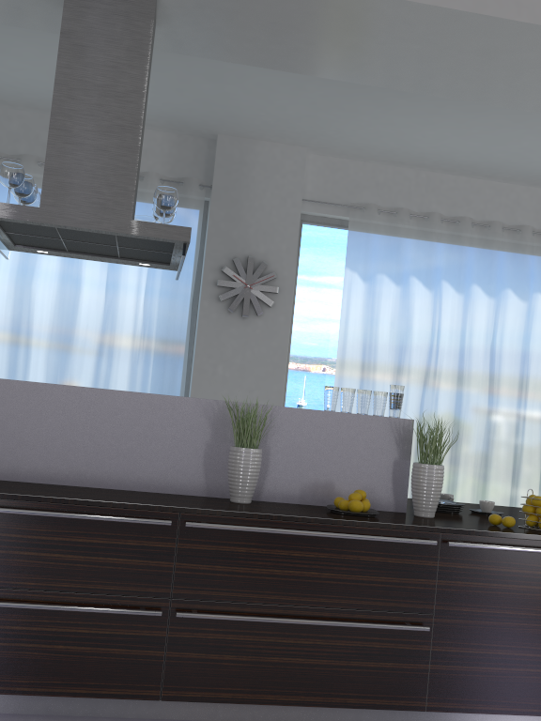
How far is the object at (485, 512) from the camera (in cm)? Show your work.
Endpoints: (470, 507), (506, 512)
True size ≈ 18.8 cm
Size in pixels = √((506 - 470)² + (512 - 507)²) = 36 px
Focal length ≈ 830 px
Depth = focal length × true size / size in pixels = 830 × 18.8 / 36 = 433.4 cm
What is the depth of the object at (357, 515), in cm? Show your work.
Endpoints: (328, 509), (378, 515)
True size ≈ 22.4 cm
Size in pixels = √((378 - 328)² + (515 - 509)²) = 50 px
Depth = focal length × true size / size in pixels = 830 × 22.4 / 50 = 371.8 cm
